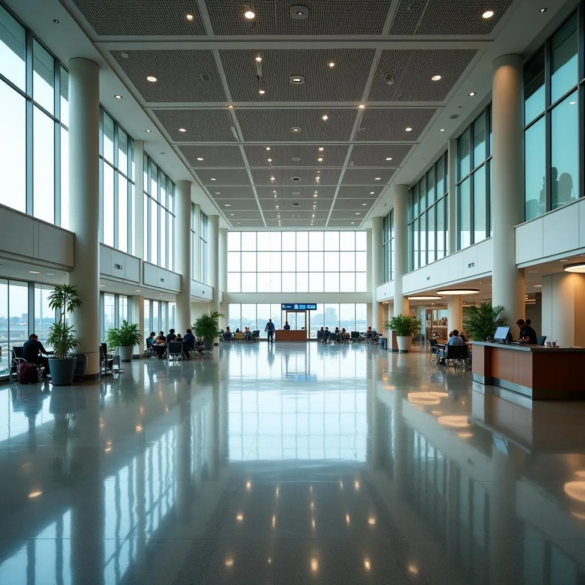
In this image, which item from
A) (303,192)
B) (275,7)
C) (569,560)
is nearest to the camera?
(569,560)

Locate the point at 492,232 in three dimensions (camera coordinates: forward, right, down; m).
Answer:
(13.13, 5.32, -1.59)

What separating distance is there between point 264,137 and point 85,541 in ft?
50.5

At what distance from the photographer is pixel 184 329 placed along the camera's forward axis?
22.8m

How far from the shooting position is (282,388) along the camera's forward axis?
35.6ft

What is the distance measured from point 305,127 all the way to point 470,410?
36.0 feet

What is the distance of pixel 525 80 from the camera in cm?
1262

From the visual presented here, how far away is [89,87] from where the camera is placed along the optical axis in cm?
1234

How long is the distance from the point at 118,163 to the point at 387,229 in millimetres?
19041

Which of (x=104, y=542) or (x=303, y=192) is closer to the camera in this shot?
(x=104, y=542)

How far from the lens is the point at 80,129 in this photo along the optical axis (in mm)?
12227

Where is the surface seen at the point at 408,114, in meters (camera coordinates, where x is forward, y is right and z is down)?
(15.24, 3.60, -5.51)

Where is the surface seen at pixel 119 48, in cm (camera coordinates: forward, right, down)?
(1149, -403, -568)

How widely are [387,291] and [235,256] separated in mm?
13817

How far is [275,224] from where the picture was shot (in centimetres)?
3519

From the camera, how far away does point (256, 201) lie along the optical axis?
89.3 ft

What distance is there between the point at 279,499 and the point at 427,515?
119 centimetres

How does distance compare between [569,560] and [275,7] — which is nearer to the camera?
[569,560]

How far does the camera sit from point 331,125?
1595cm

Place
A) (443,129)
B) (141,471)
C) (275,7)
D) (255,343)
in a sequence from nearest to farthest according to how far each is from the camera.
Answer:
1. (141,471)
2. (275,7)
3. (443,129)
4. (255,343)

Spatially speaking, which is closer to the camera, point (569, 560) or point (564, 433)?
point (569, 560)

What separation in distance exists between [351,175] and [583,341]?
12316 millimetres

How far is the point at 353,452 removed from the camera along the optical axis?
219 inches
